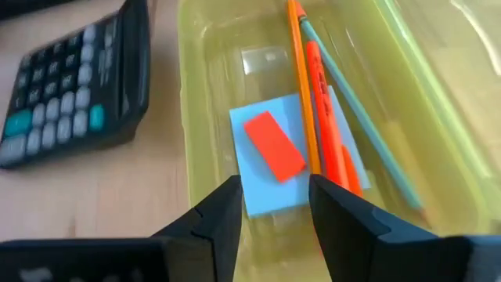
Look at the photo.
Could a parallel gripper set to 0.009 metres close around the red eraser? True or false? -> False
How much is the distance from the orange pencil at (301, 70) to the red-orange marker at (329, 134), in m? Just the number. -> 0.053
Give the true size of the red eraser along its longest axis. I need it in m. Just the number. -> 0.047
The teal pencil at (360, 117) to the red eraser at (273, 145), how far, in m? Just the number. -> 0.060
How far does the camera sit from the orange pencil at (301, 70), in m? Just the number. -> 0.178
